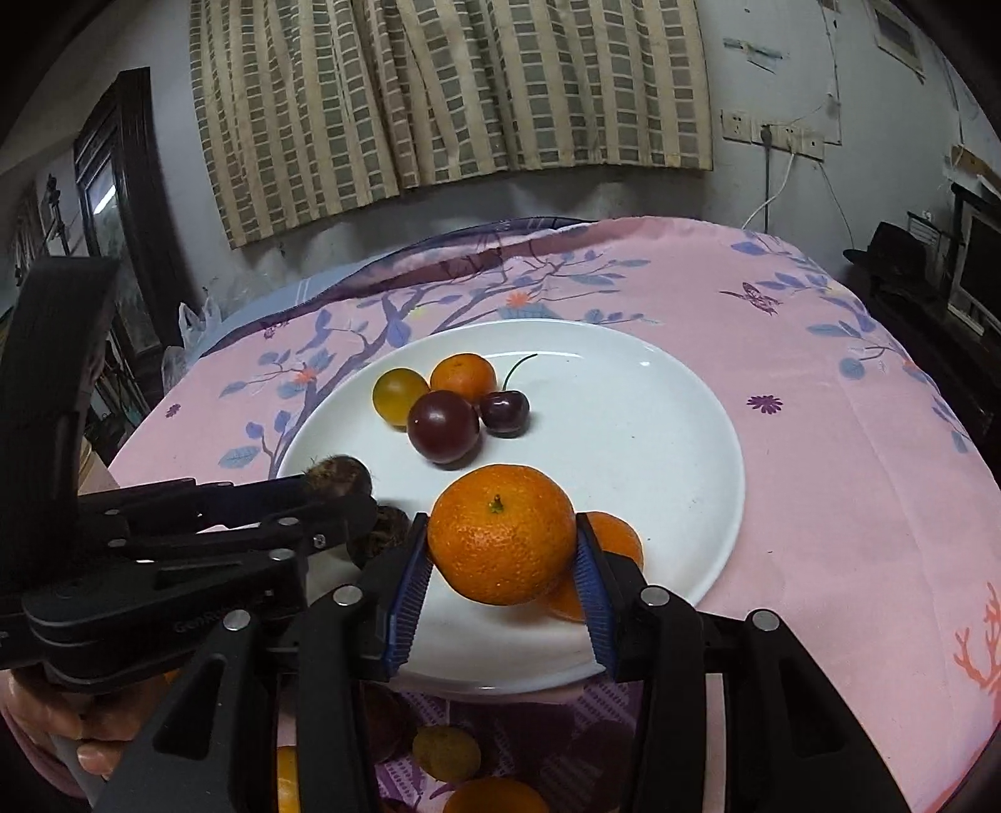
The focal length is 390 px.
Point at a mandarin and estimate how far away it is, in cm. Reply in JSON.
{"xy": [501, 541], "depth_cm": 9.4}
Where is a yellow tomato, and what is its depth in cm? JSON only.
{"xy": [399, 394], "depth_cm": 23.6}
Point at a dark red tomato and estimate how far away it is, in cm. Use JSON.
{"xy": [445, 427], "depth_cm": 20.6}
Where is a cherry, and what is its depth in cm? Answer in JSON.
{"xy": [504, 413], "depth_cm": 22.5}
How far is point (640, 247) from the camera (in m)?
0.47
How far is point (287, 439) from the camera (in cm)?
27.3
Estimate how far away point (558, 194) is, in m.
0.86
